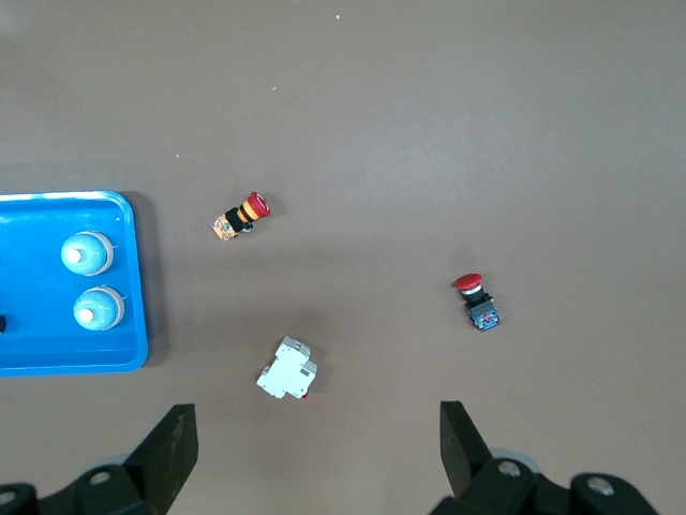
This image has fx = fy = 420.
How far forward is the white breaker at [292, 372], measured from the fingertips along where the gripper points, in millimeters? Approximately 416 millimeters.
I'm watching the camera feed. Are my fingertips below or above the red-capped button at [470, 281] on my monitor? Below.
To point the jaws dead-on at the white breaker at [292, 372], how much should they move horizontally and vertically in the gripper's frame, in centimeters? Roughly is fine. Left: 6 centimeters, down: 15 centimeters.
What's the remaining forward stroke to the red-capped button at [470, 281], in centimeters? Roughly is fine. Approximately 41 centimeters.
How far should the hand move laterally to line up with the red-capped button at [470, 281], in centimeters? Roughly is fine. Right: 19 centimeters.
